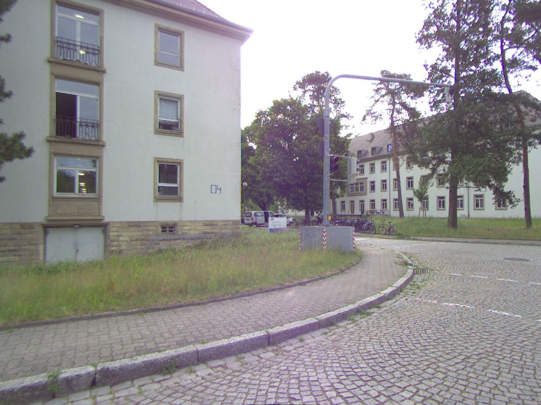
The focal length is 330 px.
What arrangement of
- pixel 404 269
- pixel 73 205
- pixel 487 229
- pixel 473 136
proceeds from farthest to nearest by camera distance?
pixel 473 136, pixel 487 229, pixel 73 205, pixel 404 269

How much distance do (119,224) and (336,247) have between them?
1168cm

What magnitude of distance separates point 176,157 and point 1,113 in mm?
7468

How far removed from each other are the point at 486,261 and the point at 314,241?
5525 mm

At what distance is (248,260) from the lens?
28.3 ft

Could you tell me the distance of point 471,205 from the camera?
4684cm

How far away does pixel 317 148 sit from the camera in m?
11.9

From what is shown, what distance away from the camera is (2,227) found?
14878mm

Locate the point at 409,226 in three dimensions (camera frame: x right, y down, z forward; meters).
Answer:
(10.17, 1.68, 23.90)

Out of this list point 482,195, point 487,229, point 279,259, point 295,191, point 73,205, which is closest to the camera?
point 279,259

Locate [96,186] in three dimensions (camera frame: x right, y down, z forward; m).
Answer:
(-8.46, -0.77, 16.66)

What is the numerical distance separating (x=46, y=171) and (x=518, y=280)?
1810 cm

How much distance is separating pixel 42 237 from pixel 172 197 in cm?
606

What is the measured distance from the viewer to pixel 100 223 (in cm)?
1700

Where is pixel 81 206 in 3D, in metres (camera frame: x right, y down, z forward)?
(-8.93, 0.18, 16.27)

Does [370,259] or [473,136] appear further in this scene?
[473,136]

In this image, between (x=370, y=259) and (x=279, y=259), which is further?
(x=370, y=259)

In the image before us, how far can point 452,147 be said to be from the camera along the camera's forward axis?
25174mm

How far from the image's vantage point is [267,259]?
775cm

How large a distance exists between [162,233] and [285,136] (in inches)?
770

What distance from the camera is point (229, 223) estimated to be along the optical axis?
64.7 feet

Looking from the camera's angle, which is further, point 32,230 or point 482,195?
point 482,195

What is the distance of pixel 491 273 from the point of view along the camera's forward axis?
8.05m
